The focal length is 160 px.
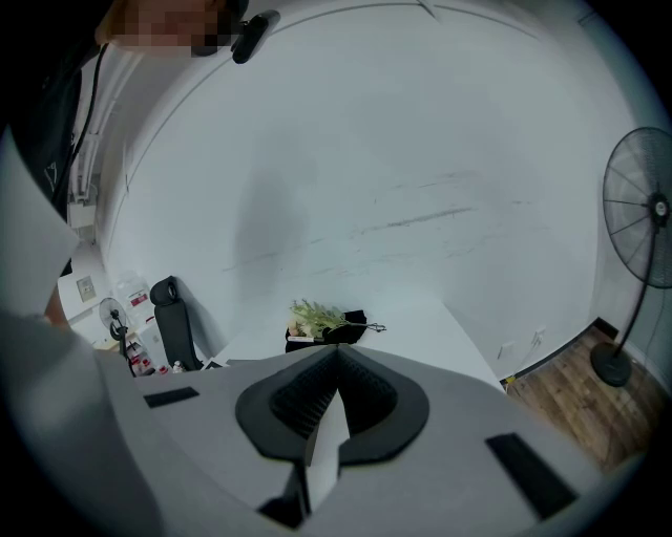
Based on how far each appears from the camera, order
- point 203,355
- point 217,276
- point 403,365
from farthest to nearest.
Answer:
point 203,355, point 217,276, point 403,365

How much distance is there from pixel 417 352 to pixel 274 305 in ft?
1.845

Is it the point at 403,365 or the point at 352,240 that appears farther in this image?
the point at 352,240

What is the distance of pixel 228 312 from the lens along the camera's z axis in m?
0.727

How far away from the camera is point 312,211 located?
19.98 inches

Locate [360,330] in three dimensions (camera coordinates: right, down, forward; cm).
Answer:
(7.7, 20.7, 49.5)

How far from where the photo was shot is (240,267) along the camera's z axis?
628mm

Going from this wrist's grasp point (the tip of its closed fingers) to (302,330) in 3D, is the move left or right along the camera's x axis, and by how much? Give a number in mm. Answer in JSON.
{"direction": "left", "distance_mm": 107}

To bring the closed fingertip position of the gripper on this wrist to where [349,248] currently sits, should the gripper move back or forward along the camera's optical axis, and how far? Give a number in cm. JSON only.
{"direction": "forward", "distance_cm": 41.6}

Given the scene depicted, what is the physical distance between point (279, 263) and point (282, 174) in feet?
1.064

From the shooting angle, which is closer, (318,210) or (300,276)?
(318,210)

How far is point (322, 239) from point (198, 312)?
946 mm

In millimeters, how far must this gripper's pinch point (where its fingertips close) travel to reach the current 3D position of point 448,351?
390

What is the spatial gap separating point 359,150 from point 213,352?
1470mm

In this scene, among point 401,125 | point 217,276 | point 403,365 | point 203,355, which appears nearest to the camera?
point 403,365

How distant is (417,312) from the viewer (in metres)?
0.508

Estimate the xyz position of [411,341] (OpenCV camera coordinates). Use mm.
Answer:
(210, 209, 403)

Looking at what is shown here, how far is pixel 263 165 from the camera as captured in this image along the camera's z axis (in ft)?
1.595

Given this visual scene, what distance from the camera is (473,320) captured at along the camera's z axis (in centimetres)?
50.7

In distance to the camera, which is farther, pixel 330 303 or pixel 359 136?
pixel 330 303

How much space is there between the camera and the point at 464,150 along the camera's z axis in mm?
355

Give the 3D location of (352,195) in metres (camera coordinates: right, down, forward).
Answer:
(0.047, -0.227, 0.471)

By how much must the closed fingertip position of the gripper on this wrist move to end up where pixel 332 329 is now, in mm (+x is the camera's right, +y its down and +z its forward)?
(-9, 151, 393)

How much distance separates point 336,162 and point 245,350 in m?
0.771

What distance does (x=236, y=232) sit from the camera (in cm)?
58.3

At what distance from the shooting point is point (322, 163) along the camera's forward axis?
0.455 m

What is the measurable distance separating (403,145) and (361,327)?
603mm
